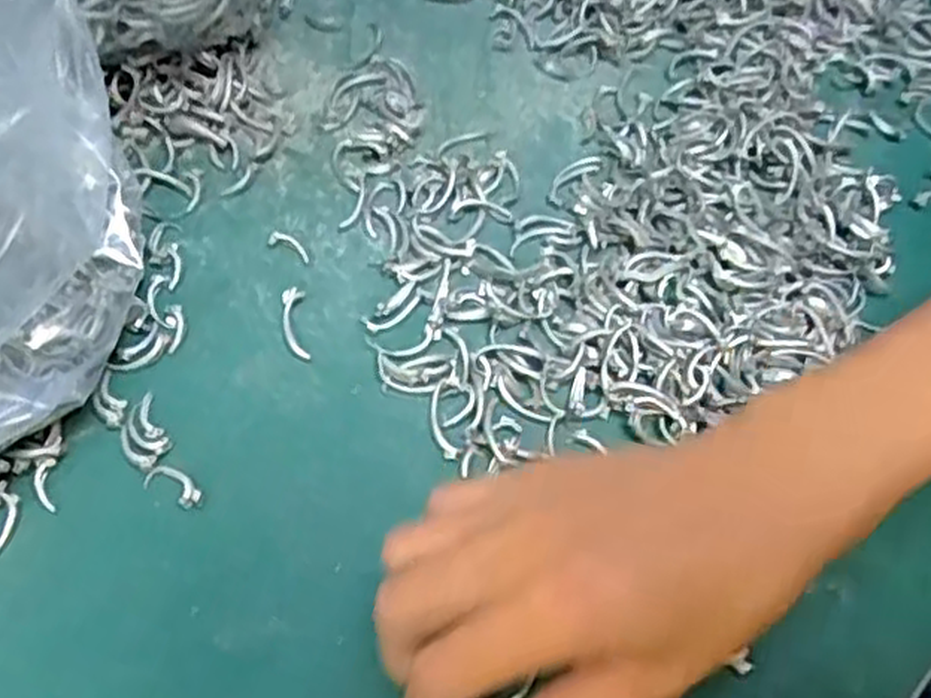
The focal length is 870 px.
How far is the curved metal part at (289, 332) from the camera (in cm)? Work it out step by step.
Edges: (291, 286), (298, 359)
Physical span ≈ 2.9 cm
Apparent span = √((298 − 291)² + (359 − 286)²) = 73 px
Depth = focal length × physical span / apparent span = 870 × 2.9 / 73 = 34.6 cm
